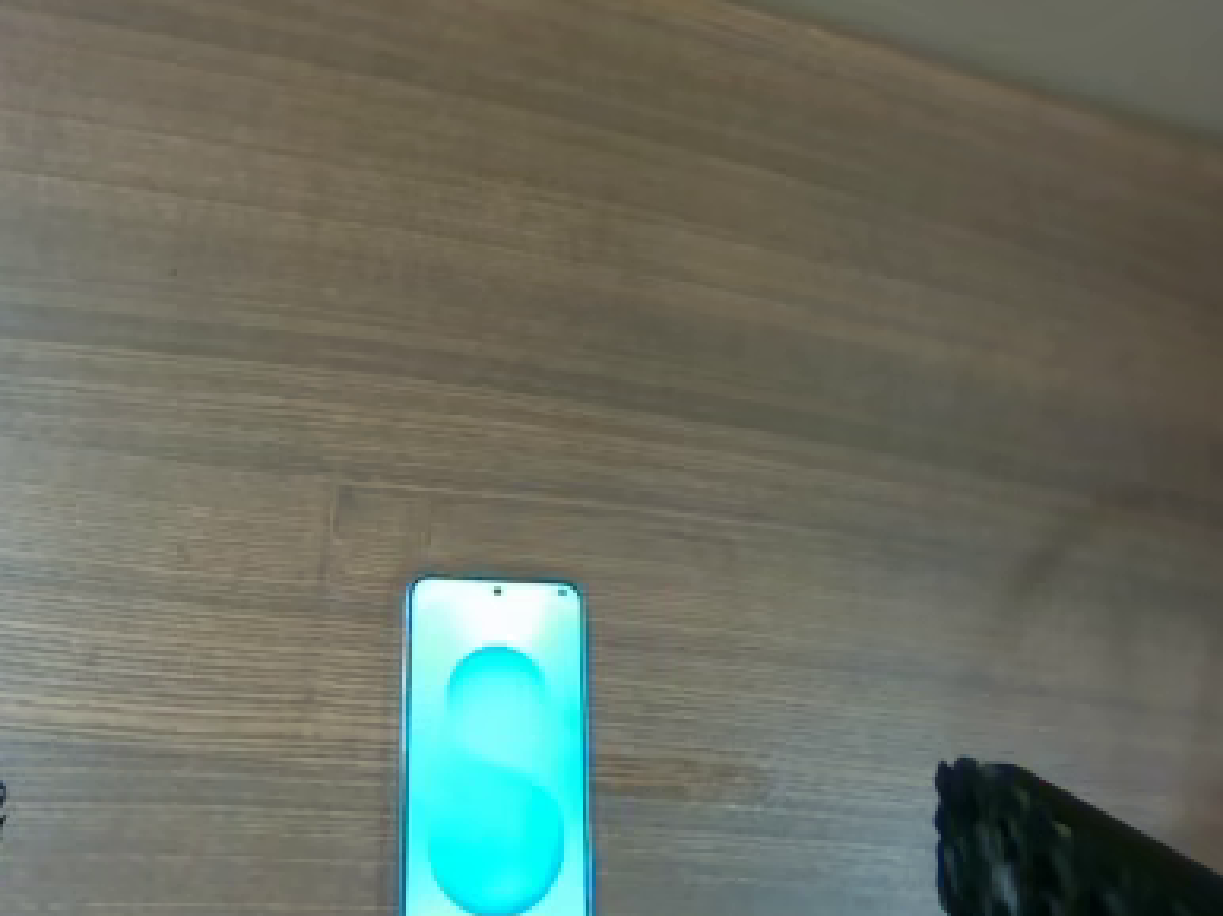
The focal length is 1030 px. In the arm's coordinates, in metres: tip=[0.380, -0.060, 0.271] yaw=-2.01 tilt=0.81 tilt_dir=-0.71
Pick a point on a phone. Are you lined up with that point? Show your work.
Phone: pixel (492, 790)
Spot straight below the gripper: (254, 786)
Error right in the picture: about 0.084 m
Error up in the picture: about 0.000 m
Picture right, in the arm's axes = (cos(yaw), sin(yaw)) = (cos(-2.01), sin(-2.01)) = (-0.425, -0.905)
Picture up, in the arm's axes = (-sin(yaw), cos(yaw)) = (0.905, -0.425)
Move = error right * picture right + error up * picture up = 0.084 * (-0.425, -0.905) + 0.000 * (0.905, -0.425) = (-0.036, -0.076) m
Target = tip + move = (0.380, -0.060) + (-0.036, -0.076) = (0.344, -0.136) m
Length of the move = sqrt((-0.036)^2 + (-0.076)^2) = 0.084 m
Lined up (within 0.02 m)? 0.084 >= 0.02, so no
